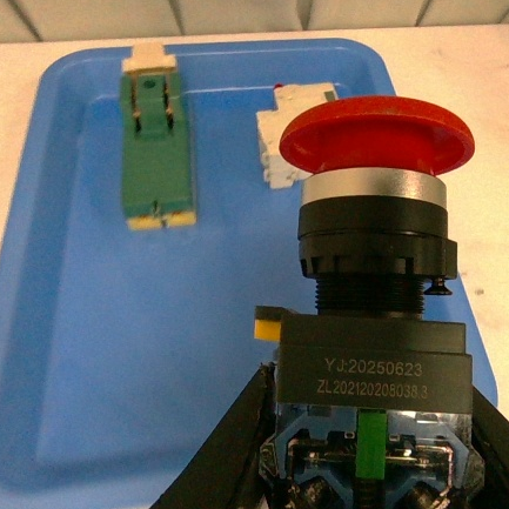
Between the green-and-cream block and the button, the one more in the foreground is the button.
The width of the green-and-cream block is 41 mm.
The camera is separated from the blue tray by 234 mm.
